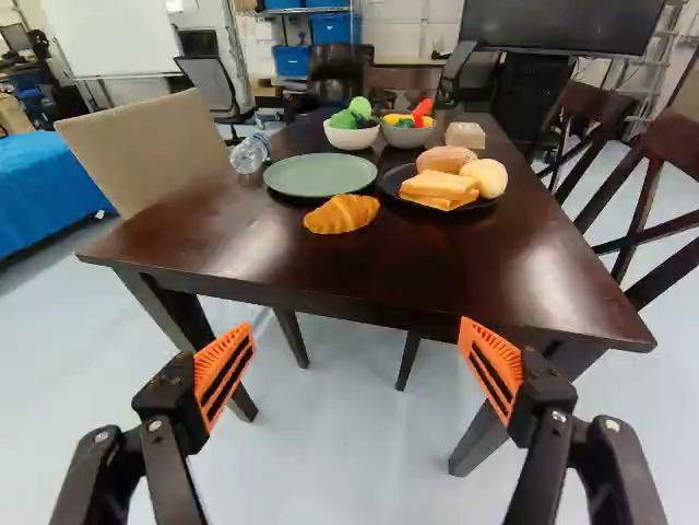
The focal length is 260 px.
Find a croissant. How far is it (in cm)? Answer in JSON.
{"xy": [341, 213], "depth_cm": 42.1}
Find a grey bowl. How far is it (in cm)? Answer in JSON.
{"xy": [409, 140], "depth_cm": 73.5}
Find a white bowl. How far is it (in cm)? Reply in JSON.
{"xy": [351, 140], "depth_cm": 72.4}
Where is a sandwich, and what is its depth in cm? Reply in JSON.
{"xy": [440, 189], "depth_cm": 45.0}
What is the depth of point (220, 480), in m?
0.750
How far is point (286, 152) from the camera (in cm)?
74.4
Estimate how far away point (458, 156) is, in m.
0.566
